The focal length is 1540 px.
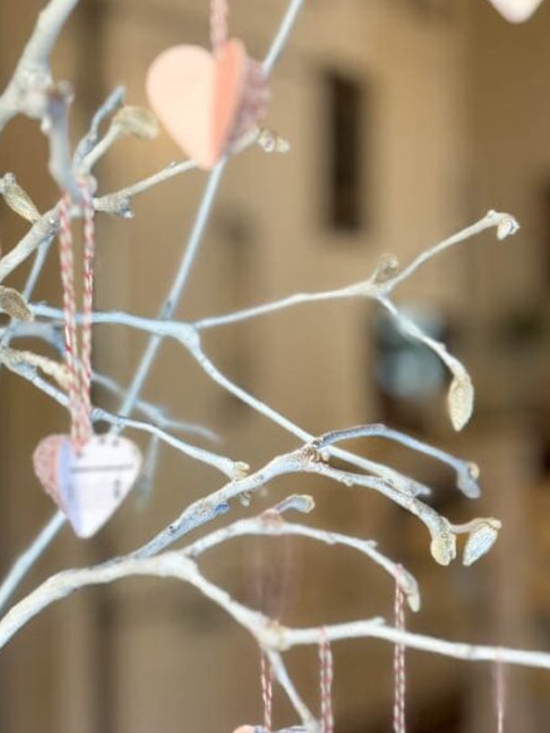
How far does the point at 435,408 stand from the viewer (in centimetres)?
518

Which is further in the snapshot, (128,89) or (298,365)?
(298,365)

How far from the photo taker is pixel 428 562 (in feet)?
13.9

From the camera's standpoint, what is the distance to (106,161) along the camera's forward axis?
9.94 ft

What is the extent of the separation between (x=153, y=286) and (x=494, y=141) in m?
3.41

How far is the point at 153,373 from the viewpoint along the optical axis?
3184mm

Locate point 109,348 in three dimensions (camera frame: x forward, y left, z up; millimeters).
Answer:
(2987, 319, 34)

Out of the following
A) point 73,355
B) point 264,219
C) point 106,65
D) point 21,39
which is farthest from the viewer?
point 264,219

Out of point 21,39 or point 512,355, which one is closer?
point 21,39

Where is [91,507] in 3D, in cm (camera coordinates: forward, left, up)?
(47, 6, -4)

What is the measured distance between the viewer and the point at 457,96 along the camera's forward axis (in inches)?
227

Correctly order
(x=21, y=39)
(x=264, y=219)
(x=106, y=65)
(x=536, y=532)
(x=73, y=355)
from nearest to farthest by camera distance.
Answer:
(x=73, y=355) < (x=536, y=532) < (x=21, y=39) < (x=106, y=65) < (x=264, y=219)

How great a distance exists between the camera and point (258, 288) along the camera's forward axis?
12.1 ft

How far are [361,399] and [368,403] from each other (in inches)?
3.0

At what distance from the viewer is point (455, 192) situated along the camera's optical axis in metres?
5.81

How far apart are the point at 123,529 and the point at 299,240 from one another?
3.73 feet

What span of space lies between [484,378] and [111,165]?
357 cm

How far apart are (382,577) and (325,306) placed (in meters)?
0.78

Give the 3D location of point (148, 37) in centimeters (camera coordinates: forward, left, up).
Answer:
(329, 26, 69)

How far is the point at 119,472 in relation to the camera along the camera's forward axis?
0.48 m

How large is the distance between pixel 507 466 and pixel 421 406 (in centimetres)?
292

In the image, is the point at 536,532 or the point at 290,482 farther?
the point at 290,482

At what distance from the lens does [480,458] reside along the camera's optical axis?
83.5 inches
